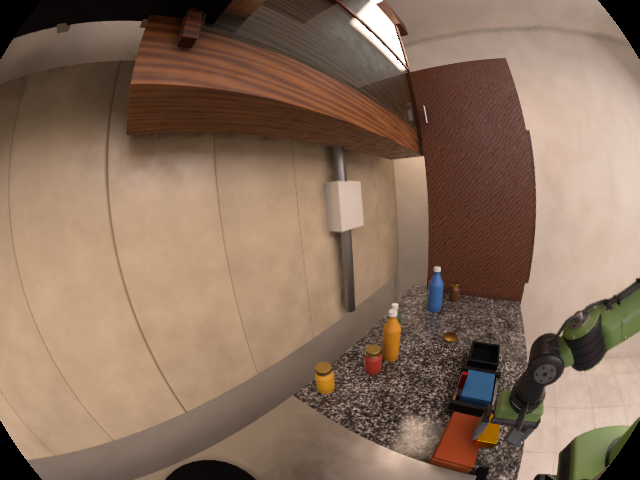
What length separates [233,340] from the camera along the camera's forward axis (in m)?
0.61

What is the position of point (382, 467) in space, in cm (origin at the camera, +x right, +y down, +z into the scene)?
(13.3, 48.2, 27.6)

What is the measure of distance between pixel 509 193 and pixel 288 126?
102.3cm

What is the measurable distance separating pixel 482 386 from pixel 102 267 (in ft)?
3.29

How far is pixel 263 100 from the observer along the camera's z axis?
0.36m

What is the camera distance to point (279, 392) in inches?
42.72

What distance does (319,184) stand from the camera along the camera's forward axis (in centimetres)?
86.5

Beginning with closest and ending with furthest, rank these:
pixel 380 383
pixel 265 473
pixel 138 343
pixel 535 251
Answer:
1. pixel 265 473
2. pixel 138 343
3. pixel 380 383
4. pixel 535 251

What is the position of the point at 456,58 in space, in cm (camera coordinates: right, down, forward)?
(120.1, -159.7, 121.1)

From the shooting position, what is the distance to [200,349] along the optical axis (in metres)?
0.53

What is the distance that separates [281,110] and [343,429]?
768 mm

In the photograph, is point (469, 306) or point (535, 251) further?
point (535, 251)

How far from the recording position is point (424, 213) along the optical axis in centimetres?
183.0

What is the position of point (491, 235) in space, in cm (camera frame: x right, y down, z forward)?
(85.6, -2.2, 87.4)

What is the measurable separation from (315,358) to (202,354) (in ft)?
3.12

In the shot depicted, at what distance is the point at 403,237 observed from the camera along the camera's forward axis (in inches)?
79.46

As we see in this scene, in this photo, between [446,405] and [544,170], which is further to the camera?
[544,170]

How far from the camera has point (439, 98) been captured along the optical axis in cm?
88.0

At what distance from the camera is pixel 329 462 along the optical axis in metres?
0.31

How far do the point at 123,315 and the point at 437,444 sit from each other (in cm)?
82.3

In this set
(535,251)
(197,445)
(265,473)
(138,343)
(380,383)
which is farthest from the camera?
(535,251)

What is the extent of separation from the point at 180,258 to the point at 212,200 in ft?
0.59

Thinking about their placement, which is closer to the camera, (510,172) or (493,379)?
(493,379)
